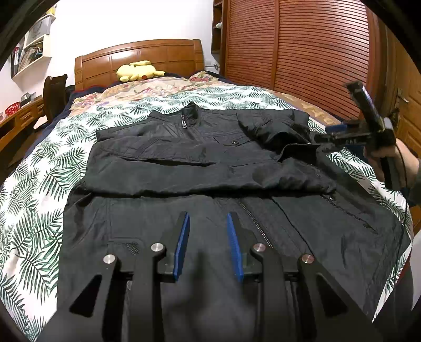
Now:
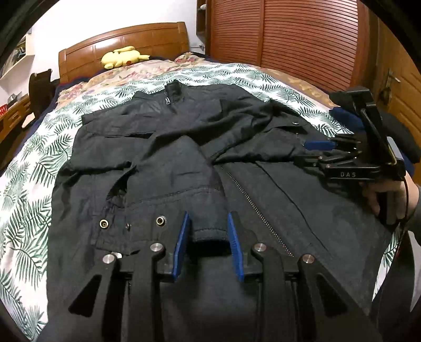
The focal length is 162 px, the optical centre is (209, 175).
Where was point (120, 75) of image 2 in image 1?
[135, 89]
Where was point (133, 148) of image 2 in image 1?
[150, 174]
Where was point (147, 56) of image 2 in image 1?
[163, 73]
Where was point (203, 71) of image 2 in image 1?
[218, 93]
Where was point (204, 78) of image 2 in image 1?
[219, 100]
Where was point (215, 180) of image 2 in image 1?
hidden
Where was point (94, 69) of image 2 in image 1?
[109, 79]
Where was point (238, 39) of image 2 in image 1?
[252, 60]
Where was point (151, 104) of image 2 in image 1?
[167, 126]
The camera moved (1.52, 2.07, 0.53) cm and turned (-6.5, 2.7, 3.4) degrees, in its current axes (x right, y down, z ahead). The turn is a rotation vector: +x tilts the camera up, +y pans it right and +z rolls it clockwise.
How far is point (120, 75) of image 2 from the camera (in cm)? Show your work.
In image 1: (135, 89)
Lens distortion: too large to triangulate
Depth by eye: about 98.3 cm
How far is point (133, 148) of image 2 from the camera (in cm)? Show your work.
In image 1: (150, 174)
Lens distortion: too large to triangulate
Depth by eye: about 23.7 cm
